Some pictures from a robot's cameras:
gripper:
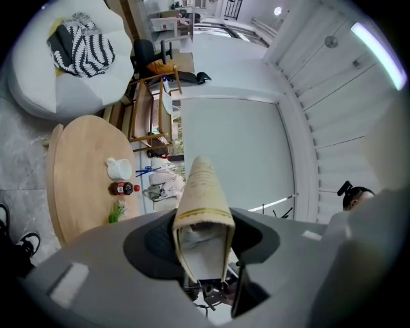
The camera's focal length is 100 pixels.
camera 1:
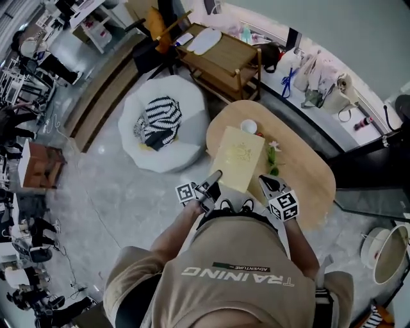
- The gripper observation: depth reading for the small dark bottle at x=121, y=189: 0.34 metres
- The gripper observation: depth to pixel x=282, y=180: 1.30 metres
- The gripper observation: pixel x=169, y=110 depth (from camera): 0.86 metres
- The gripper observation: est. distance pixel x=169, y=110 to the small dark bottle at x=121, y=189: 0.81 metres
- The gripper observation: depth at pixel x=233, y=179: 1.24 metres
